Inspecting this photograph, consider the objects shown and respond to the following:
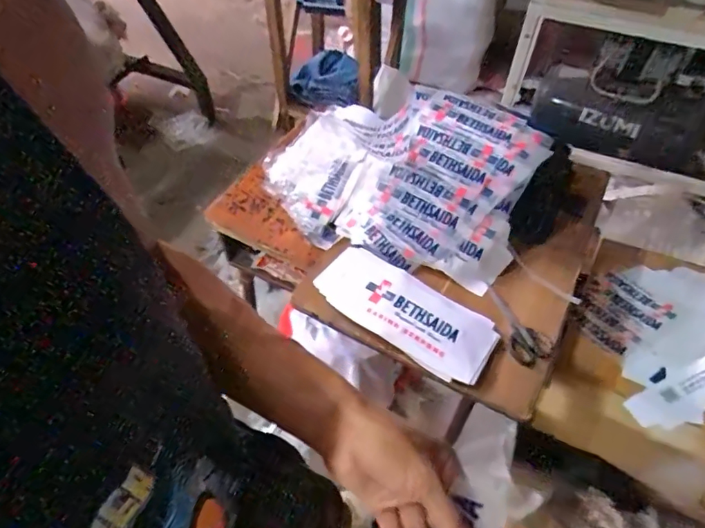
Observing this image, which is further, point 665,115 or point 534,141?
point 665,115

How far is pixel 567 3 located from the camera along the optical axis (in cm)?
156.9

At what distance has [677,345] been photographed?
891 millimetres

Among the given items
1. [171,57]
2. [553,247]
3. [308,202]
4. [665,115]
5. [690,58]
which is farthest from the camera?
[171,57]

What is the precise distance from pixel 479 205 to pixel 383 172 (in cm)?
18.5

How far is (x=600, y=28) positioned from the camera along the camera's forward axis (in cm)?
161.3

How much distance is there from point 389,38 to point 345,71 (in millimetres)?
157

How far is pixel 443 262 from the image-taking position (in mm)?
807

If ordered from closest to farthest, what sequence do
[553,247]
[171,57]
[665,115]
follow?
[553,247] < [665,115] < [171,57]

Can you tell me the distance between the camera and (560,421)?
1.10 m

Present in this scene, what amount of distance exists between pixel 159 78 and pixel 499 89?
61.95 inches

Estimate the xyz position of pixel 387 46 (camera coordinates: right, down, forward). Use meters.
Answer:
(0.101, -0.628, 1.387)

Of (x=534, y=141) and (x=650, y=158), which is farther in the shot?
(x=650, y=158)

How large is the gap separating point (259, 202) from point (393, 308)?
0.37 metres

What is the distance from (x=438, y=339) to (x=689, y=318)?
0.57 meters

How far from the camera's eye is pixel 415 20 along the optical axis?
2233 millimetres

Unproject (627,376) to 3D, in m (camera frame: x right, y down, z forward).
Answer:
(0.511, 0.209, 0.893)

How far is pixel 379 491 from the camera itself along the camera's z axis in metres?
0.39

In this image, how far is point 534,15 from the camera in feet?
5.77

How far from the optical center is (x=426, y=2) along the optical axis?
86.99 inches

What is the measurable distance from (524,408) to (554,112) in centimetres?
176.8

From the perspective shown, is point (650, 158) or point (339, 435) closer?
point (339, 435)

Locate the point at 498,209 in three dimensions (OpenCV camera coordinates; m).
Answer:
(0.250, -0.094, 0.821)
